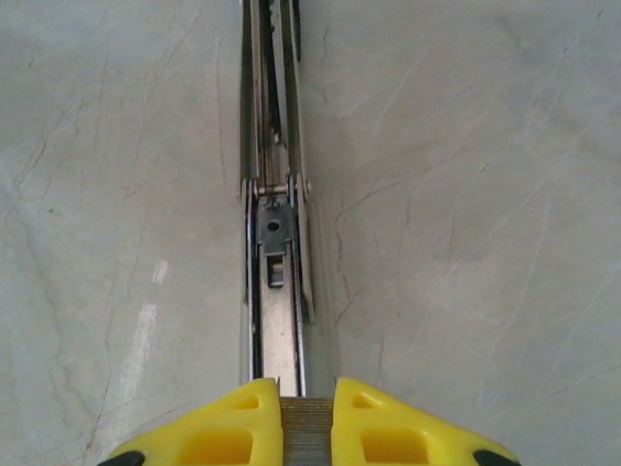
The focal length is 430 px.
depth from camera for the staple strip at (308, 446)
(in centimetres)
8.4 centimetres
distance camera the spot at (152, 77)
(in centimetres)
21.4 centimetres
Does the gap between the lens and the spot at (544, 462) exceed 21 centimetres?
No
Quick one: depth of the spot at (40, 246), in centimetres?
18.0 centimetres
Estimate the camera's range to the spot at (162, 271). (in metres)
0.169 metres
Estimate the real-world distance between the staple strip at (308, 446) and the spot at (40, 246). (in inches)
6.1 inches
